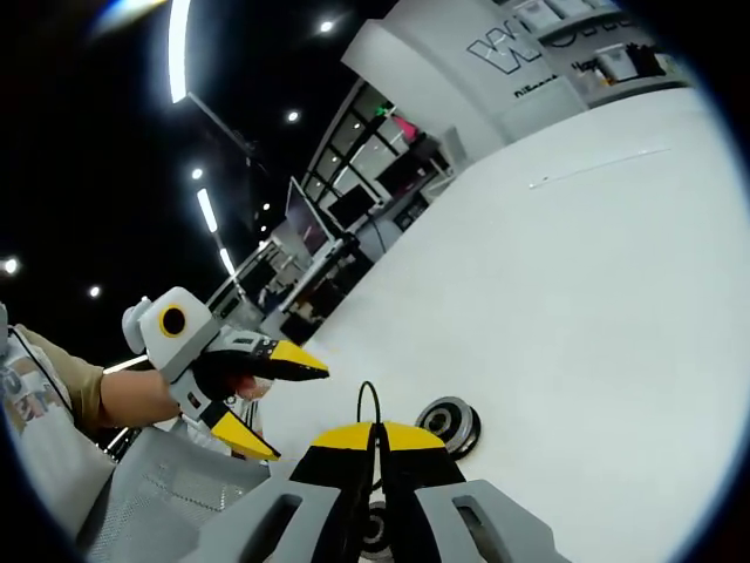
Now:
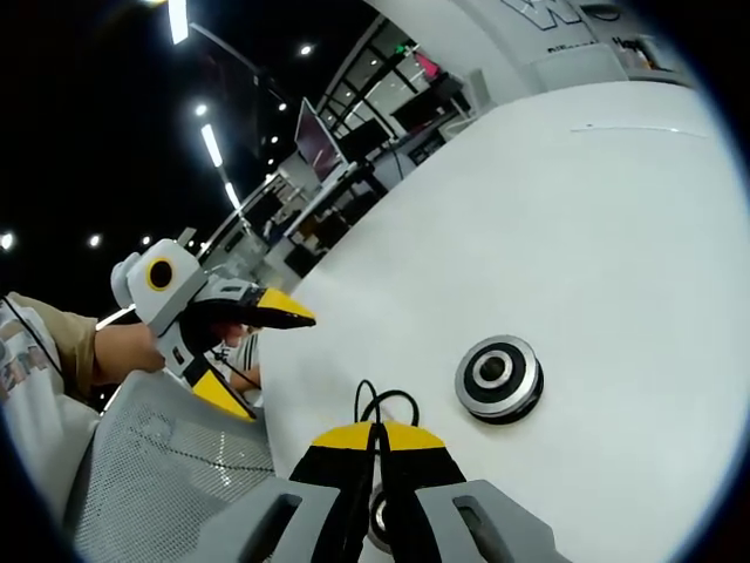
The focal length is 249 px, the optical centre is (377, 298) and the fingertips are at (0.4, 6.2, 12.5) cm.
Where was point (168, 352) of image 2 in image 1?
[182, 398]
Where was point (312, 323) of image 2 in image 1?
[325, 374]
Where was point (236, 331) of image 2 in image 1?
[248, 383]
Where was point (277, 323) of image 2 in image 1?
[290, 375]
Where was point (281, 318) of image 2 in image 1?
[294, 370]
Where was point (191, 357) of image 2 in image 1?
[208, 400]
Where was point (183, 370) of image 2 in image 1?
[200, 413]
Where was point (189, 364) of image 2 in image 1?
[206, 407]
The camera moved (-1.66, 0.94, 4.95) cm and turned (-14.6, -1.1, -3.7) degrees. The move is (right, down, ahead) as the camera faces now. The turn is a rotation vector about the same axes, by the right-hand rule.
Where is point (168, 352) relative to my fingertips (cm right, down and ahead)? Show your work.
Match in image 1: (182, 398)
Lens distortion: too large to triangulate
Depth by eye ≈ 14.3 cm
Right of the camera ≈ -16.8 cm
Down from the camera ≈ 4.3 cm
From the fingertips = (right, down, depth) - fingertips = (-16.8, 4.3, 14.3) - (0.4, 6.2, 12.5) = (-17.2, -1.9, 1.8) cm
Between the fingers? no
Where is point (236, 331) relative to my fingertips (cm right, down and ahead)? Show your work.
Match in image 1: (248, 383)
Lens distortion: too large to triangulate
Depth by eye ≈ 21.7 cm
Right of the camera ≈ -14.0 cm
Down from the camera ≈ 3.3 cm
From the fingertips = (right, down, depth) - fingertips = (-14.0, 3.3, 21.7) - (0.4, 6.2, 12.5) = (-14.4, -2.9, 9.2) cm
Between the fingers? no
